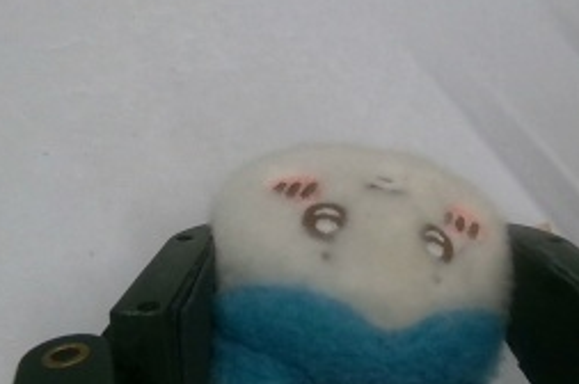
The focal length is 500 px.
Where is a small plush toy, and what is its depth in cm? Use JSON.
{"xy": [360, 238], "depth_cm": 7.9}
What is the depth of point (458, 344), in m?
0.076
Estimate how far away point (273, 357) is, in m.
0.077
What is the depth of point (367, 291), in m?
0.074
